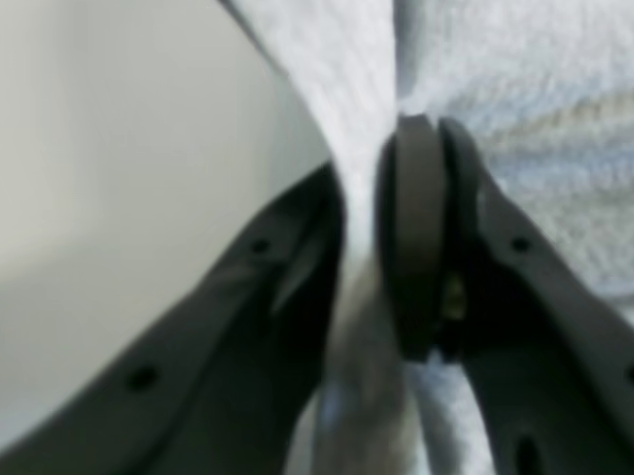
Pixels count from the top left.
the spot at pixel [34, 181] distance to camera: 17.9 centimeters
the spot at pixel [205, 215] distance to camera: 16.8 centimeters
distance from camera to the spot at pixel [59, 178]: 17.7 centimeters
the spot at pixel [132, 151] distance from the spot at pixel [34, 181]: 3.2 centimeters
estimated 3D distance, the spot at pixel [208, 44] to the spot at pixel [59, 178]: 5.9 centimeters
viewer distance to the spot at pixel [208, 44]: 16.4 centimeters
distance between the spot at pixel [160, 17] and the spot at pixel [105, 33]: 1.7 centimeters
